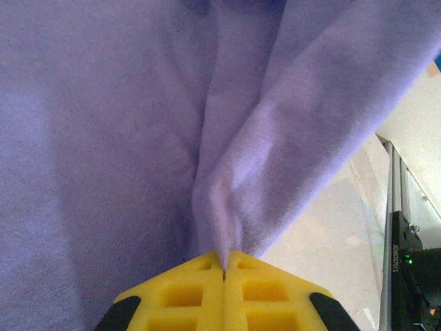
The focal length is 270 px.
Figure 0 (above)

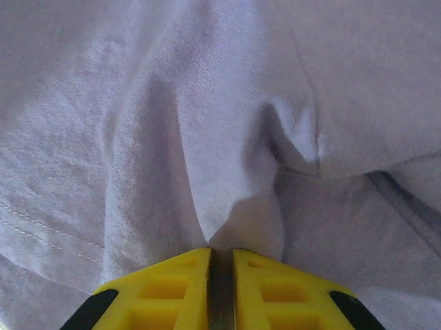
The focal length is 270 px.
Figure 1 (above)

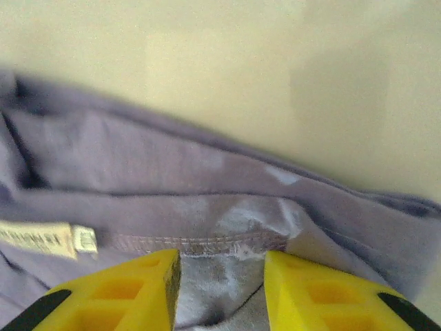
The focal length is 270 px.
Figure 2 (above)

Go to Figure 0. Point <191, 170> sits 6.9 inches from the camera.
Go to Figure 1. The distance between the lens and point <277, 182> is 3.7 inches.
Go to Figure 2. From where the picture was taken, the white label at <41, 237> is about 4.5 inches away.
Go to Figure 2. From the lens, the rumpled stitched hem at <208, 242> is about 3.9 inches away.
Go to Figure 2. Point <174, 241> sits 4.0 inches from the camera.
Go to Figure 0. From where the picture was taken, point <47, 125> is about 5.0 inches away.
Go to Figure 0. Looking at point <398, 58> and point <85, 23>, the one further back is point <85, 23>.
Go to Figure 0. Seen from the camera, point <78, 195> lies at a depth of 4.9 inches.
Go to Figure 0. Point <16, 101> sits 4.9 inches from the camera.
